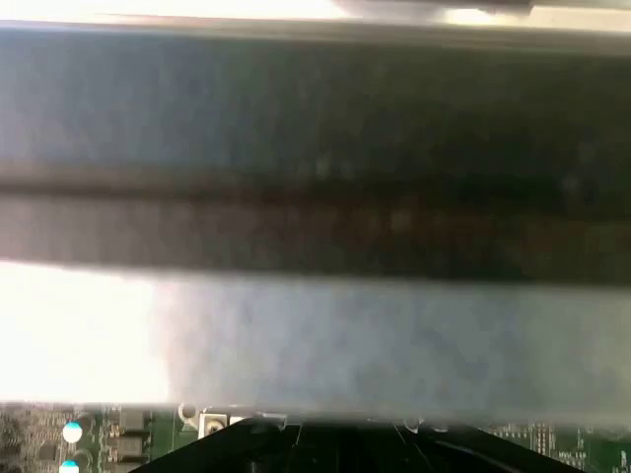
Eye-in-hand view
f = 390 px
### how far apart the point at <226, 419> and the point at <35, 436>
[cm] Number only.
8.1

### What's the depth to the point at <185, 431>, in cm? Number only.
16.2

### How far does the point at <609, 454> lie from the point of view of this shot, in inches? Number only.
6.4

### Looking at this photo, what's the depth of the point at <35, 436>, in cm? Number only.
16.2

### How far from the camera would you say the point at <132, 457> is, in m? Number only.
0.159

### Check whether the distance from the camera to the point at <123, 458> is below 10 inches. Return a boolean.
True

